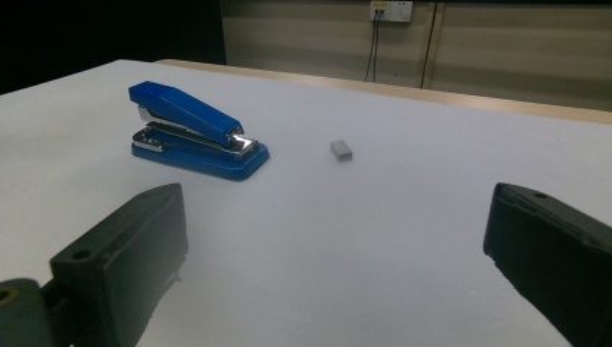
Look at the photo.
Prompt: i need the depth for the surface at <204, 122>
a: 5.3 inches
b: 10.3 inches
Response: b

Prompt: Please report the distance between the lens and the surface at <81, 232>.
a: 40.9 inches
b: 8.5 inches
c: 18.7 inches
d: 3.9 inches
Response: b

Prompt: Tell me the distance between the surface at <257, 279> and the surface at <579, 67>.
a: 28.1 inches
b: 126.0 inches
c: 59.5 inches
Response: c

